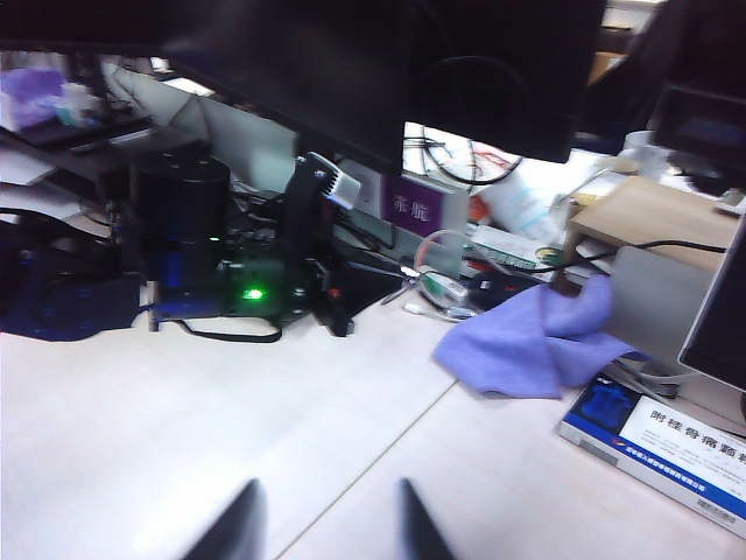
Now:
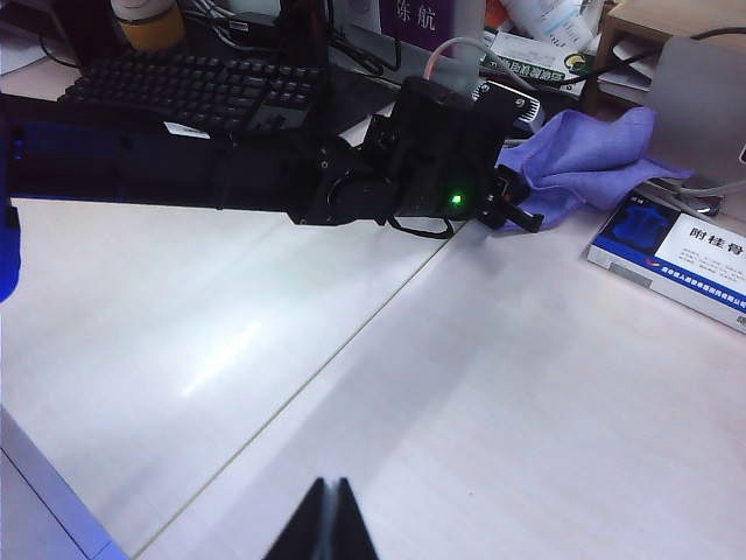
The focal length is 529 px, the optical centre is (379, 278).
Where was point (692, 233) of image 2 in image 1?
[653, 416]
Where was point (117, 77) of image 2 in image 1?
hidden
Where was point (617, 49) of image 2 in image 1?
[579, 248]
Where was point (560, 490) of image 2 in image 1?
out of view
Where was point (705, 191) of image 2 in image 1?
[663, 379]
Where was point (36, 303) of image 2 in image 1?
[36, 446]
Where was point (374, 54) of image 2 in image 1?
[373, 234]
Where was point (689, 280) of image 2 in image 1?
[651, 461]
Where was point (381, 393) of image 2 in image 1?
out of view
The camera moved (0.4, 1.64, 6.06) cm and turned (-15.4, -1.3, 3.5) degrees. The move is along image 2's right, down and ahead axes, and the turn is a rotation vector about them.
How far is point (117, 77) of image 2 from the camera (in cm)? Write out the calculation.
In image 1: hidden, so can't triangulate
Depth ≈ 72.8 cm
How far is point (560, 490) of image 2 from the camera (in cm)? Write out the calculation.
In image 1: out of view, so can't triangulate
Depth ≈ 39.4 cm
